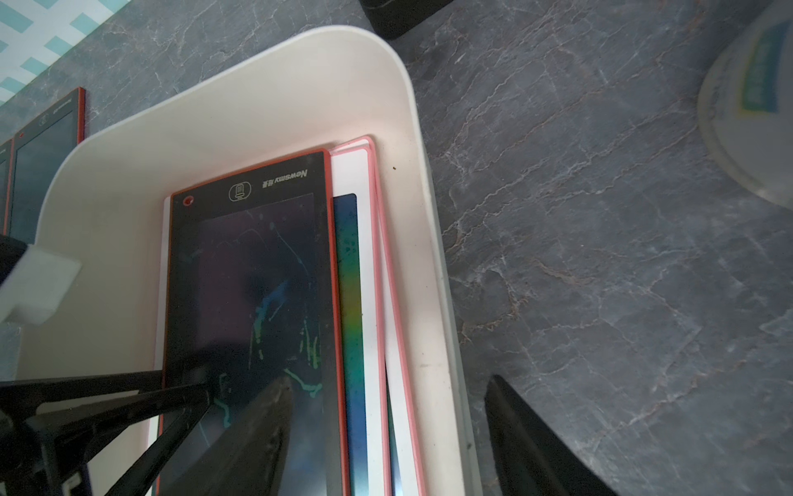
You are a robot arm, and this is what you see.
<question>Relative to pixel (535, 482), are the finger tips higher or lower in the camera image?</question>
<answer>higher</answer>
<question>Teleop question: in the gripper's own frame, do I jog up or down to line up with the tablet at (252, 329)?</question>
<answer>down</answer>
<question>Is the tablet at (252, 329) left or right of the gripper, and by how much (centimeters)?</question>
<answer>9.1 centimeters left</answer>
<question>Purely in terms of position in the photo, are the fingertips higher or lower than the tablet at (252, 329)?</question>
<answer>lower</answer>
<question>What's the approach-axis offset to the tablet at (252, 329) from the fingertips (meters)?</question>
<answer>0.074 meters</answer>
